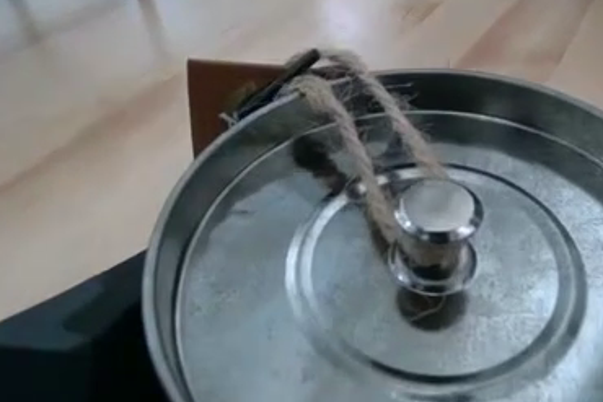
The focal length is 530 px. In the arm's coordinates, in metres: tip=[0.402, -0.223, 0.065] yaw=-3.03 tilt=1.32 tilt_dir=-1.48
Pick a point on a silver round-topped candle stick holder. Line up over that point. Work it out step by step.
Silver round-topped candle stick holder: pixel (445, 256)
Where the gripper would land: (424, 237)
Offset right in the image ≈ 0.001 m
Offset up in the image ≈ -0.019 m
Image right, in the arm's axes = (cos(yaw), sin(yaw)) = (cos(-3.03), sin(-3.03)) = (-0.994, -0.111)
Image up, in the arm's axes = (-sin(yaw), cos(yaw)) = (0.111, -0.994)
Move = offset right * image right + offset up * image up = 0.001 * (-0.994, -0.111) + (-0.019) * (0.111, -0.994) = (-0.003, 0.019) m
Goal = tip + move = (0.402, -0.223) + (-0.003, 0.019) = (0.399, -0.204) m
Length of the move = sqrt((-0.003)^2 + 0.019^2) = 0.019 m
Lined up before the move (within 0.02 m)? 0.019 < 0.02, so yes
